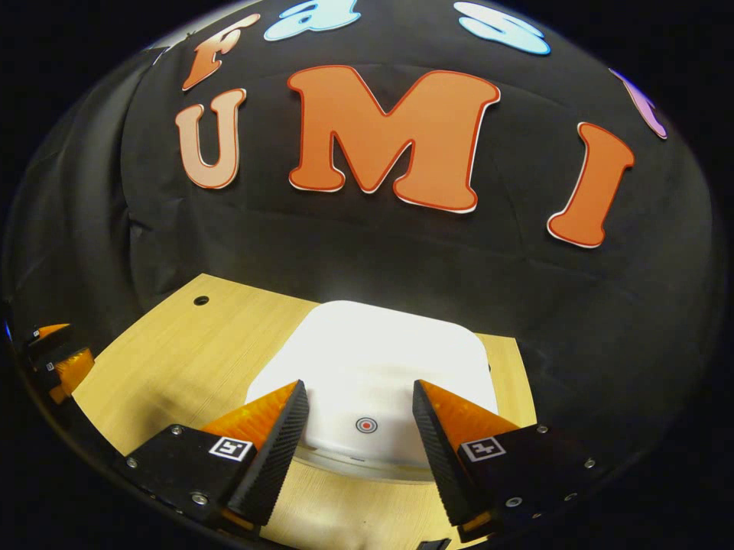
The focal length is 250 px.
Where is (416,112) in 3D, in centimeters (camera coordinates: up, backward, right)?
(27.1, -27.8, 7.4)

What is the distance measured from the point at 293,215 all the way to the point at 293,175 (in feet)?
0.335

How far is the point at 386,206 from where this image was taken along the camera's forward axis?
409mm

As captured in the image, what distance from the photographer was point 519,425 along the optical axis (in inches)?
13.51

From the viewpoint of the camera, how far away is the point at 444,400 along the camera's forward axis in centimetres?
11.3

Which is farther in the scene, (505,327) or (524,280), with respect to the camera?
(505,327)

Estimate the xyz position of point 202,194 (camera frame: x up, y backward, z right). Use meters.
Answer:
(0.256, -0.525, -0.446)

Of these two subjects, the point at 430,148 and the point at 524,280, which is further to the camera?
the point at 524,280

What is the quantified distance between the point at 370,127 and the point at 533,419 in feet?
2.352

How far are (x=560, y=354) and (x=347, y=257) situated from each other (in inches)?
25.46

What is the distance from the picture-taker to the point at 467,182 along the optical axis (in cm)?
33.3

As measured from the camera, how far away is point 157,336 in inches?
18.35

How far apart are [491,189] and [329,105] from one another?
30.0cm

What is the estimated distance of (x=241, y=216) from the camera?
53.3 cm

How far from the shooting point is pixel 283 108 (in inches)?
12.72

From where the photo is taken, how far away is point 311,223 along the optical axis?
1.586ft

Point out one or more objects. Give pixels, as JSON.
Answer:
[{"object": "white lid", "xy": [380, 367]}]

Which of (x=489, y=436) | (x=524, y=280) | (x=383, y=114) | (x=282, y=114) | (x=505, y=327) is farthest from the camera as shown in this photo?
(x=505, y=327)
